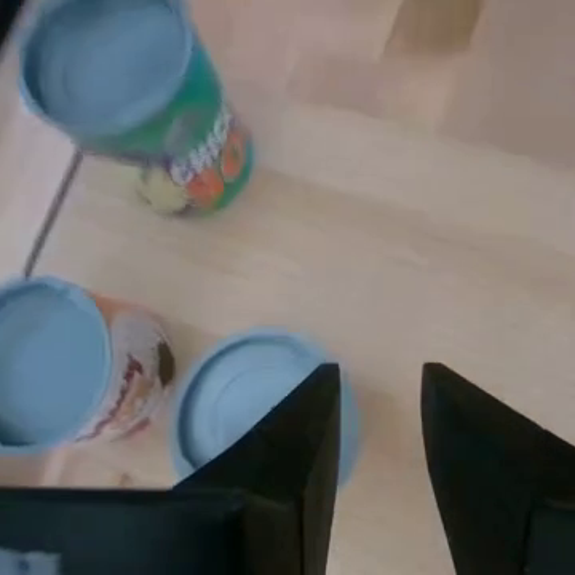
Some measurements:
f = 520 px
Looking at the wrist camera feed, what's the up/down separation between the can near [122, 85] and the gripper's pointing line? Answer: Up 6.2 centimetres
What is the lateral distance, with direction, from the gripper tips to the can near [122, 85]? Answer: Left 8.3 centimetres
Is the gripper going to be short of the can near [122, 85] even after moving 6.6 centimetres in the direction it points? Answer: Yes
